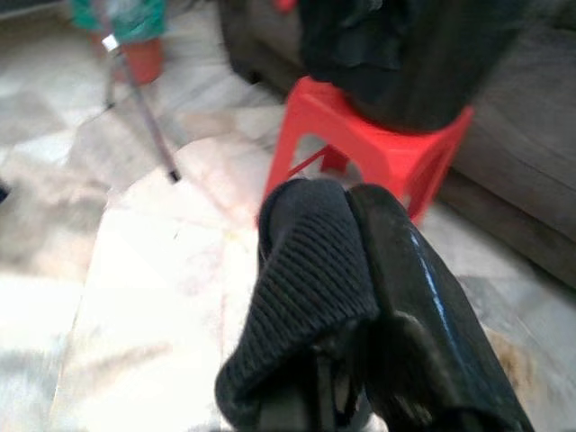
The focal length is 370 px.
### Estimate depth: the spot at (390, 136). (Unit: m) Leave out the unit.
0.571

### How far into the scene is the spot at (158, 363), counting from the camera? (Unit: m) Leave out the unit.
0.739

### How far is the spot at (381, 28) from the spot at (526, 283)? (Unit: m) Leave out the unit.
0.790

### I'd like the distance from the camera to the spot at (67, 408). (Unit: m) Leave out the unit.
0.678

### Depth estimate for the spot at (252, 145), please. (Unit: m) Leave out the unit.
1.104

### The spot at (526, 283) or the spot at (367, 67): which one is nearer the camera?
spot at (367, 67)

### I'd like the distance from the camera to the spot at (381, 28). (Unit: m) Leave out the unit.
0.407

